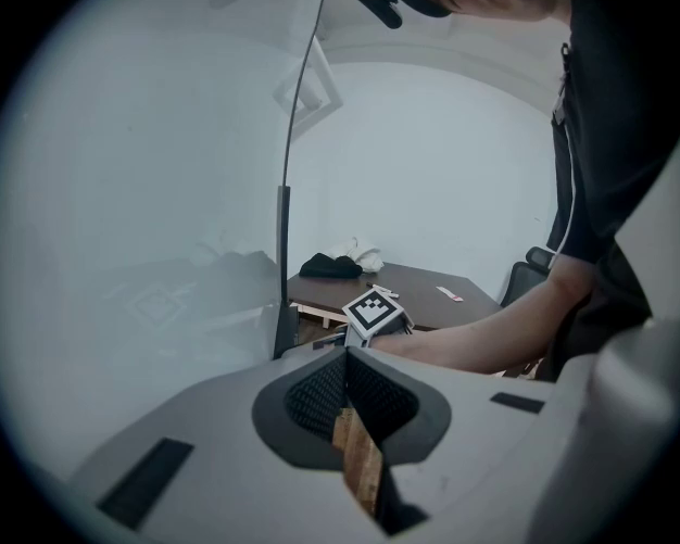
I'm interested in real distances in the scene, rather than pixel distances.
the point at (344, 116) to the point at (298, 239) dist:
1.1 metres
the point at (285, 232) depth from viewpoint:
0.4 metres
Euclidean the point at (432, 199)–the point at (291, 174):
1.2 metres
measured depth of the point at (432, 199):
1.1 metres
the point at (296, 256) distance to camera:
1.5 metres
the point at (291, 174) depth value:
1.2 metres
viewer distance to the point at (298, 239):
1.4 metres
